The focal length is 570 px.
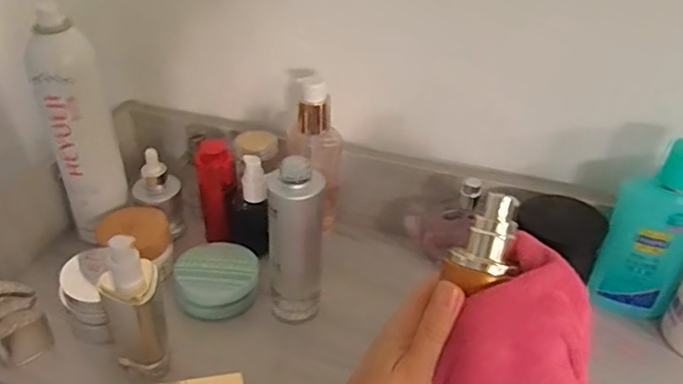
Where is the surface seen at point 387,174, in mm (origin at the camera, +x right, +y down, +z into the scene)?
(40, -15, 539)

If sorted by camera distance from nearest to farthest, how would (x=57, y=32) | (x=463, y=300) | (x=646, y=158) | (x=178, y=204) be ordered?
(x=463, y=300) < (x=57, y=32) < (x=646, y=158) < (x=178, y=204)

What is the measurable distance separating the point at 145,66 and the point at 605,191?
17.97 inches

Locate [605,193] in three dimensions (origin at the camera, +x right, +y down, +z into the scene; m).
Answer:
(0.212, 0.003, 0.503)

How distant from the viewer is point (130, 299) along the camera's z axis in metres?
0.380

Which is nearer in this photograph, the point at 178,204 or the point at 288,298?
the point at 288,298

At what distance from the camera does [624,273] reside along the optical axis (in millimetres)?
480

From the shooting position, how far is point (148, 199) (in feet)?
1.727

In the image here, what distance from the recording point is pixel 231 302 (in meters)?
0.463

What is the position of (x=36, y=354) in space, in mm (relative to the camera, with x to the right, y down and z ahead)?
(-254, 134, 435)

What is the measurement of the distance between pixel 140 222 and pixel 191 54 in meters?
0.193

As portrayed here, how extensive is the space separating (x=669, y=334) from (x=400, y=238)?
23.5 centimetres

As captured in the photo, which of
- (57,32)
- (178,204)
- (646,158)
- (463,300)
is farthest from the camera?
(178,204)

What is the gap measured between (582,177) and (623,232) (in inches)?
2.34

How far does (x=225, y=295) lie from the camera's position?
1.504ft

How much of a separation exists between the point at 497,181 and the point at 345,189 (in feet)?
0.441

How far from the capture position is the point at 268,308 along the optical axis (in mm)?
494

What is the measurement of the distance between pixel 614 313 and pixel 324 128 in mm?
287

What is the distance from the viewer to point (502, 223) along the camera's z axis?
1.096 ft

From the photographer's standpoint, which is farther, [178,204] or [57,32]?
[178,204]

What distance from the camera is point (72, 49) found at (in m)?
0.449

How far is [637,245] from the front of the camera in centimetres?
46.9
